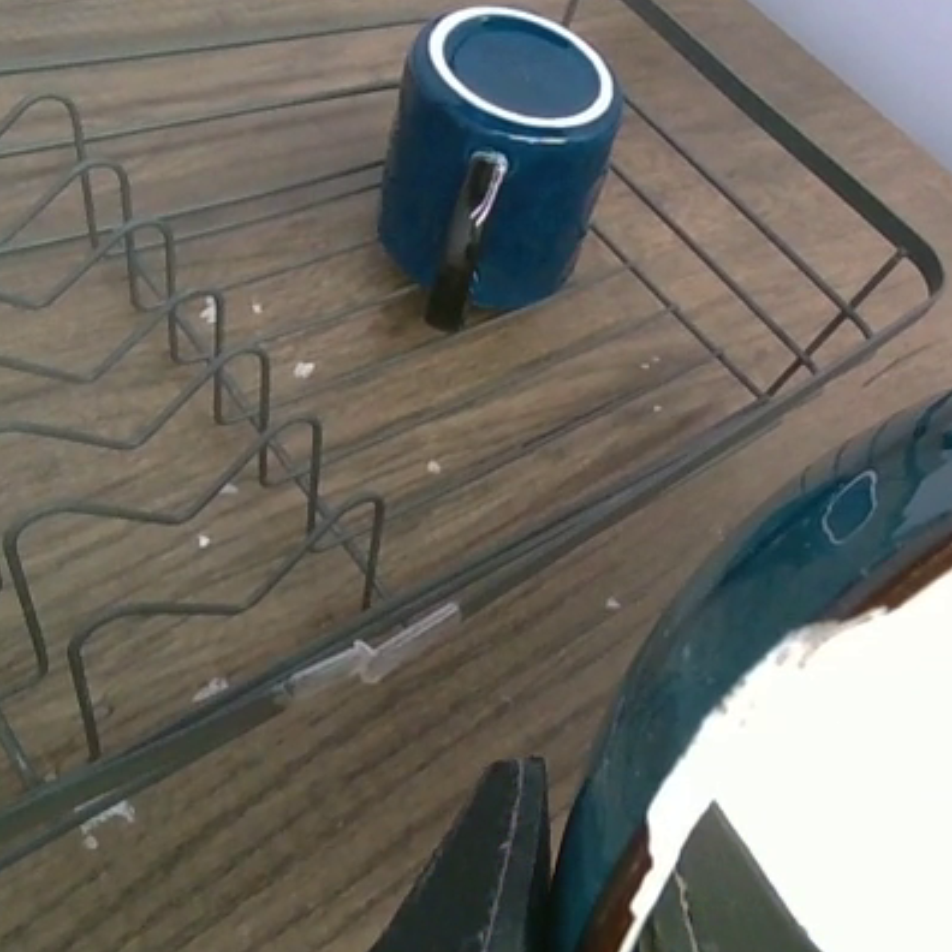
the dark blue cup long side:
12.7 cm
the dark blue cup width estimate:
8.1 cm
the dark blue cup depth value:
33.2 cm
